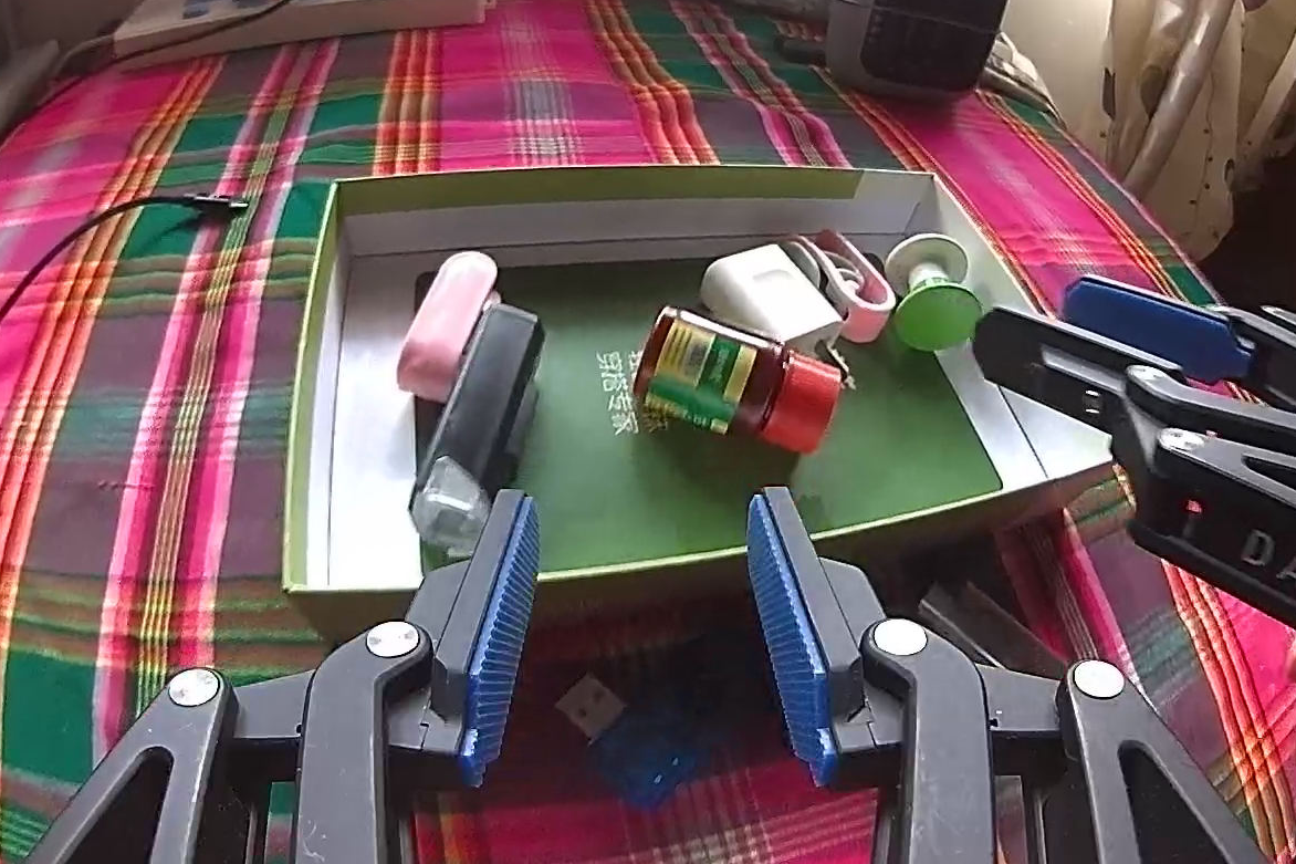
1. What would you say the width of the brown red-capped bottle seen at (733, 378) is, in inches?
Something like 1.2 inches.
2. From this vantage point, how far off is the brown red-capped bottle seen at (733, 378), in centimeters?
That's 18.8 centimeters.
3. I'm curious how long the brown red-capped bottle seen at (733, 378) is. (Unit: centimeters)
I make the brown red-capped bottle seen at (733, 378) about 5.7 centimeters.
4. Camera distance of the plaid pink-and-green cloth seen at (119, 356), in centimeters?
The camera is 19.2 centimeters from the plaid pink-and-green cloth seen at (119, 356).
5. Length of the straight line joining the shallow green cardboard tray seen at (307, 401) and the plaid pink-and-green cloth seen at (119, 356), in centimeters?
I get 10.5 centimeters.
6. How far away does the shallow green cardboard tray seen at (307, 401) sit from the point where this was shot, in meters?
It's 0.162 meters away.
